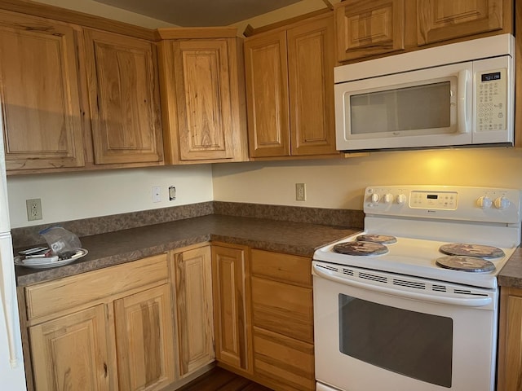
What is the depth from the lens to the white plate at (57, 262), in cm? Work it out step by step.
Edges: (15, 263), (86, 255)
True size across the view ≈ 31.7 cm
Apparent size = √((86 − 15)² + (263 − 255)²) = 71 px
Focal length ≈ 390 px
Distance = focal length × true size ÷ apparent size = 390 × 31.7 ÷ 71 = 174.1 cm
